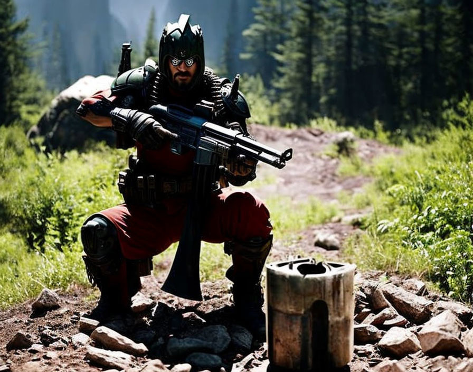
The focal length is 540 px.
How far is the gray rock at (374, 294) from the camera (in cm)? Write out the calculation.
Opposite edges: (366, 280), (381, 310)
Real span ≈ 20.9 cm
Span in pixels = √((381 − 366)² + (310 − 280)²) = 34 px
Distance = focal length × real span / span in pixels = 540 × 20.9 / 34 = 331.9 cm
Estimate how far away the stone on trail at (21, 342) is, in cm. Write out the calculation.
Opposite edges: (6, 344), (33, 342)
Real span ≈ 15.7 cm
Span in pixels = √((33 − 6)² + (344 − 342)²) = 27 px
Distance = focal length × real span / span in pixels = 540 × 15.7 / 27 = 314.0 cm
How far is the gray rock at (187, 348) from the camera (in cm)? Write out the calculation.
Opposite edges: (166, 348), (213, 346)
Real span ≈ 26.5 cm
Span in pixels = √((213 − 166)² + (348 − 346)²) = 47 px
Distance = focal length × real span / span in pixels = 540 × 26.5 / 47 = 304.5 cm
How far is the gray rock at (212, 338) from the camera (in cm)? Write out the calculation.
Opposite edges: (201, 328), (227, 348)
Real span ≈ 19.1 cm
Span in pixels = √((227 − 201)² + (348 − 328)²) = 33 px
Distance = focal length × real span / span in pixels = 540 × 19.1 / 33 = 312.5 cm
